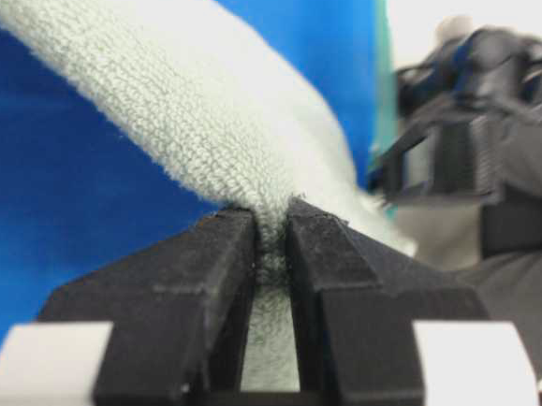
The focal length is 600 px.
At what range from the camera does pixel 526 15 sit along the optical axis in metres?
0.474

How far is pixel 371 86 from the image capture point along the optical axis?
1.473ft

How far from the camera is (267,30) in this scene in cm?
42.1

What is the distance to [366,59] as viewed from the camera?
0.450 metres

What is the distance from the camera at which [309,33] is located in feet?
1.428

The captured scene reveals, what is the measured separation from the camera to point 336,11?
0.441m

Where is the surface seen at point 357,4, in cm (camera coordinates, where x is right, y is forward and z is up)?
(6.5, 44.6, 15.0)

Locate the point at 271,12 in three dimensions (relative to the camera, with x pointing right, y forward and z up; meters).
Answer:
(0.001, 0.423, 0.136)

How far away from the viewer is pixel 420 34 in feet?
1.531

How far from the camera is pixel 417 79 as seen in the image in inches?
16.64

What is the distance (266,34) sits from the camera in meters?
0.420

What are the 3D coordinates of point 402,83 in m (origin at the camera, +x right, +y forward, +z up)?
(0.099, 0.445, 0.090)
